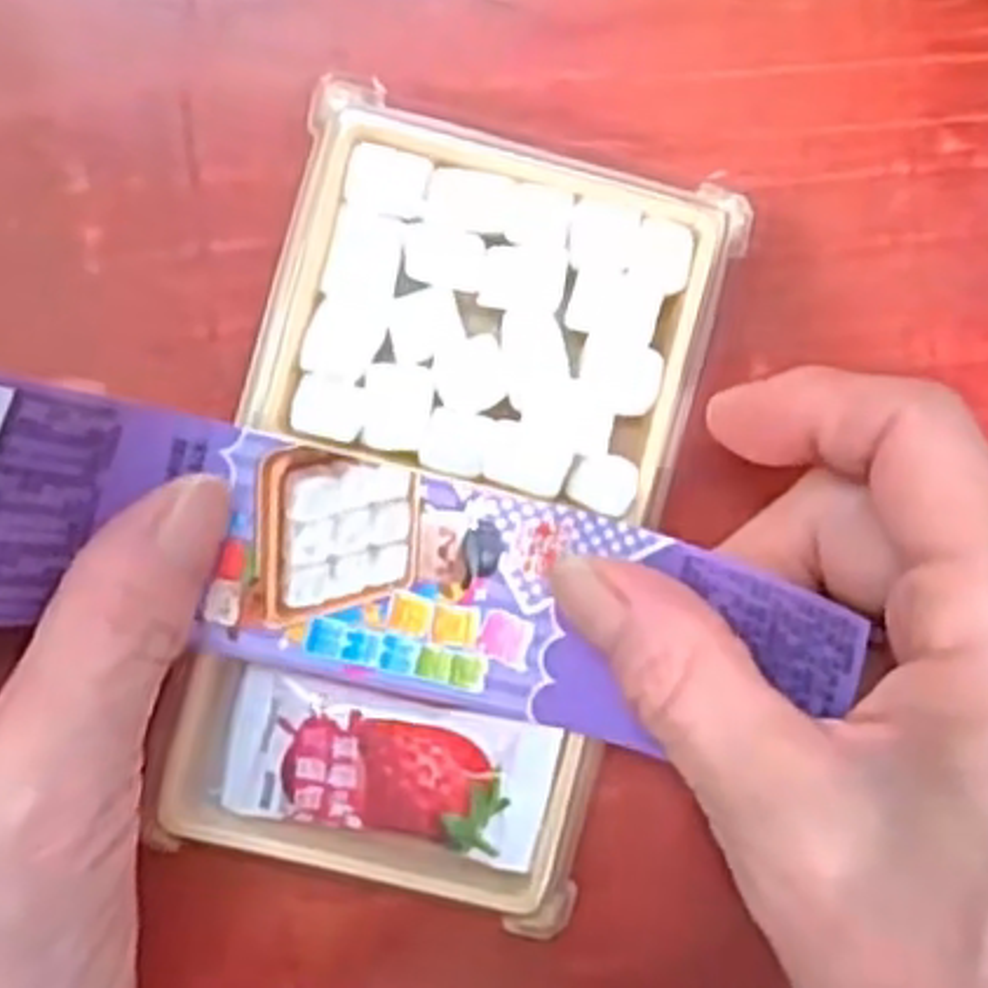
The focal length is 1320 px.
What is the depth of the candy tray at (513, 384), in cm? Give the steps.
Edge pixels: (536, 146), (355, 874)
True size ~ 13.2 cm
Size in pixels = sqrt((536 - 355)**2 + (874 - 146)**2) = 750 px
Distance from the camera = focal length * true size / size in pixels = 1320 * 13.2 / 750 = 23.2 cm
